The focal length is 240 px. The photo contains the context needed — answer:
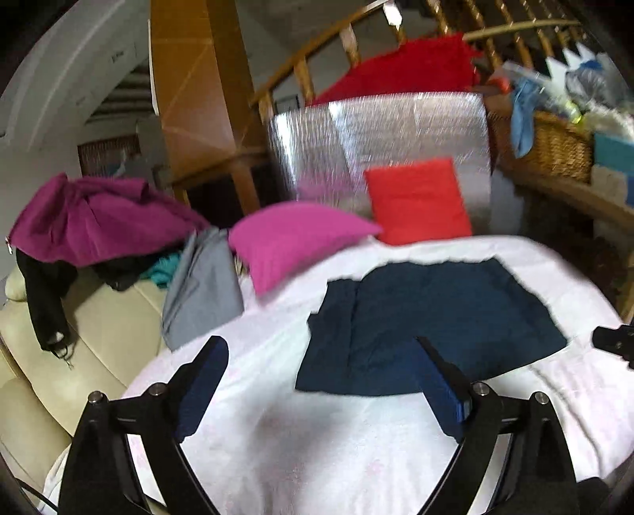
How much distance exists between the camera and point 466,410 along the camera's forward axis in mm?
63

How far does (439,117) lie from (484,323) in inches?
35.53

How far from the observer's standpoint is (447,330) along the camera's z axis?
436mm

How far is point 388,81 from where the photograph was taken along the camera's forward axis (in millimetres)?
779

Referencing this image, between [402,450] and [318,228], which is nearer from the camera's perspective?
[402,450]

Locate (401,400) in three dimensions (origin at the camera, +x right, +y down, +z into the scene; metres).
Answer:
(0.137, 0.207, 0.333)

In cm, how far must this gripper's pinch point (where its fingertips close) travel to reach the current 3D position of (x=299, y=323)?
46.8

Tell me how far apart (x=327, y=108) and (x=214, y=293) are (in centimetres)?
87.0

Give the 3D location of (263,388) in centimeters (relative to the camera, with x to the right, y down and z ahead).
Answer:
(-10.3, 22.9, 42.9)

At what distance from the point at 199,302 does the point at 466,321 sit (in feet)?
2.24

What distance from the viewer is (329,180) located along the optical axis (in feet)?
3.48

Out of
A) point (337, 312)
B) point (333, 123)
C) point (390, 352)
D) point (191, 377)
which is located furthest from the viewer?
point (333, 123)

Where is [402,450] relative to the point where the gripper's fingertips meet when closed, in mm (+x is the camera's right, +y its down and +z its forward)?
(120, 215, 126)

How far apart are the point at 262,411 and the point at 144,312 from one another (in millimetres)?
458

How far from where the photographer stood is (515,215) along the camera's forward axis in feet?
3.09

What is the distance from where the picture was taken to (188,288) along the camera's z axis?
26.01 inches

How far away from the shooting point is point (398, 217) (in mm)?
906

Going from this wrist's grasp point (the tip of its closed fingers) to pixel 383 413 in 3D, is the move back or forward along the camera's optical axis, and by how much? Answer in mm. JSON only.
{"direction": "forward", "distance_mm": 192}

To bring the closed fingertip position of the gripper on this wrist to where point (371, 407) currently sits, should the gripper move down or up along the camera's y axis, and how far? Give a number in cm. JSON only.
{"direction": "down", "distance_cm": 18.3}

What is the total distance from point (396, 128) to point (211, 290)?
97.1 cm

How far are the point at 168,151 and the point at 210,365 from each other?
1121mm

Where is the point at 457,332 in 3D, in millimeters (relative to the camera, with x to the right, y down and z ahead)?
(285, 125, 421)

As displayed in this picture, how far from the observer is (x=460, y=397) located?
0.07 metres

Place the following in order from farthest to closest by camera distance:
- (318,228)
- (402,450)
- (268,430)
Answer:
1. (318,228)
2. (268,430)
3. (402,450)

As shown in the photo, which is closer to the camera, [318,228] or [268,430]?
[268,430]

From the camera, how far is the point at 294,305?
0.66 m

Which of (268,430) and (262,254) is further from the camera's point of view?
(262,254)
